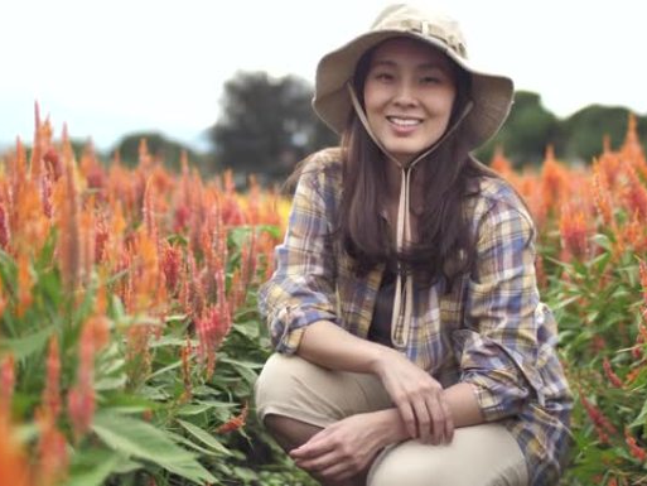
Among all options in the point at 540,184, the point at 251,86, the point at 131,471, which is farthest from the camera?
the point at 251,86

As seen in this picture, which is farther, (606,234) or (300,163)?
(606,234)

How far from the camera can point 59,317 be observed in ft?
5.54

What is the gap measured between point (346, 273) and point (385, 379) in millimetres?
534

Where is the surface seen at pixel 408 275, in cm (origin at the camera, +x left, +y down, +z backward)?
(-25, 10, -309)

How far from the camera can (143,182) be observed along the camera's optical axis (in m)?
4.69

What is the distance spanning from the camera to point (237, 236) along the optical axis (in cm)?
386

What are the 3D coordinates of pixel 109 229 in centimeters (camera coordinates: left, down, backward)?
(49, -3, -242)

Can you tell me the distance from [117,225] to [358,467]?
1134 millimetres

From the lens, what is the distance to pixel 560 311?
13.4 feet

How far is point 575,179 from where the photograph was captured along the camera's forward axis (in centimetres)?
596

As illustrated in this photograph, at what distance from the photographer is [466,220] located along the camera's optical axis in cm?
303

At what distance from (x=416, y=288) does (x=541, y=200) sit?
2.59 m

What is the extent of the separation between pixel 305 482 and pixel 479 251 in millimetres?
1201

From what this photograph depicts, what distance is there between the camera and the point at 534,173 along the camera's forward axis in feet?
23.6

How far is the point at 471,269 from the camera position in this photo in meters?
3.02

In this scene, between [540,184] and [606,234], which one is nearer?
[606,234]

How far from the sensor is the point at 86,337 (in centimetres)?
134

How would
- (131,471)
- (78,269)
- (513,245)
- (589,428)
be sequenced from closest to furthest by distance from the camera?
(78,269) < (131,471) < (513,245) < (589,428)

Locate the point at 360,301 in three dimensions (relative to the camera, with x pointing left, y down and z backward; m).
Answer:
(-0.11, 0.17, -3.13)

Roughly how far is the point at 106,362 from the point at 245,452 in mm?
1841

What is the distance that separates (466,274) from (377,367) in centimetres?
46

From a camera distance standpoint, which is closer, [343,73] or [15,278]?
[15,278]
